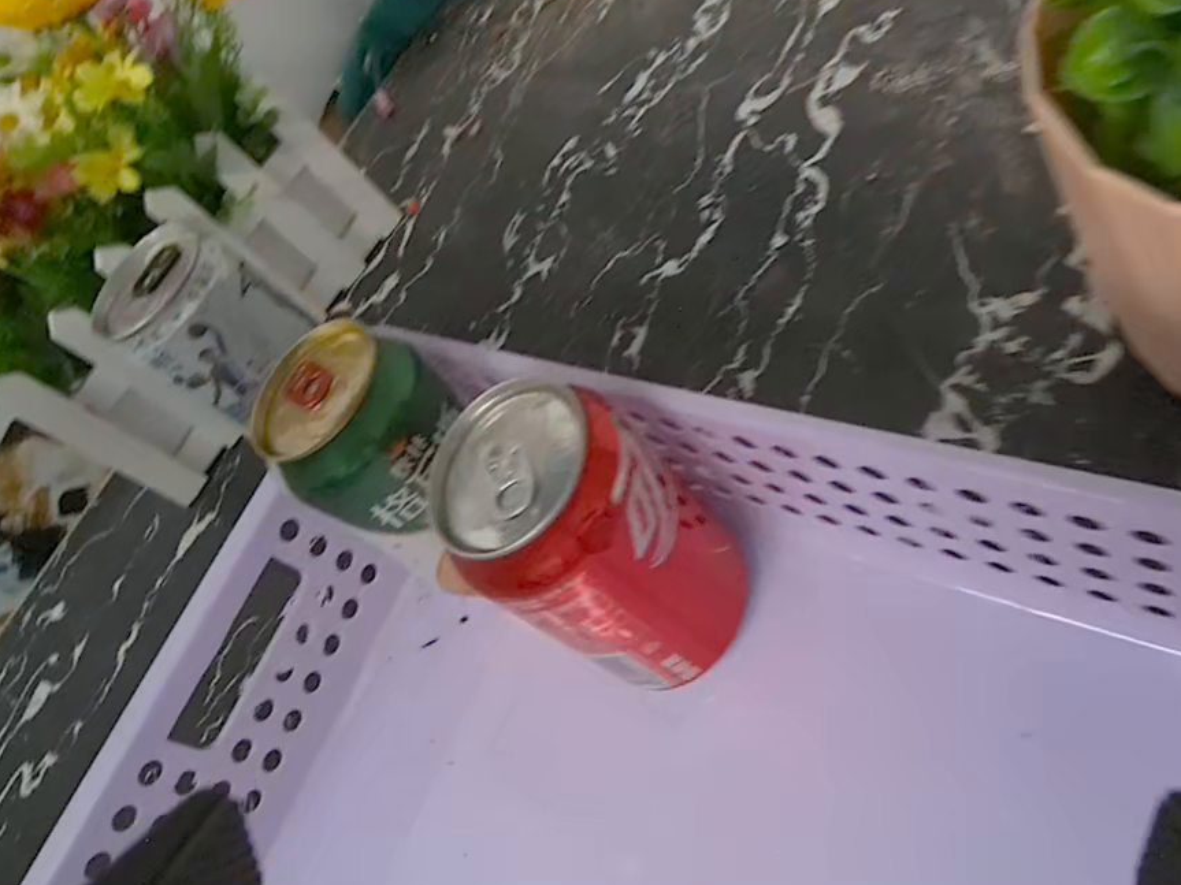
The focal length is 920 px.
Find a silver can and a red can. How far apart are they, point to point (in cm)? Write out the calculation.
Silver can: pixel (184, 309), depth ≈ 37.0 cm
Red can: pixel (576, 531), depth ≈ 25.8 cm
Gap in the image plane ≈ 18.2 cm
Depth gap = 37.0 - 25.8 = 11.2 cm
Total distance = √(gap in the image plane² + depth gap²) = √(18.2² + 11.2²) = 21.4 cm
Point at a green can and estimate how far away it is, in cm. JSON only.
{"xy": [357, 412], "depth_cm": 32.1}
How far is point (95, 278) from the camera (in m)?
0.485
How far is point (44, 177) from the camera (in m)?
0.448
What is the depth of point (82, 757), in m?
0.457
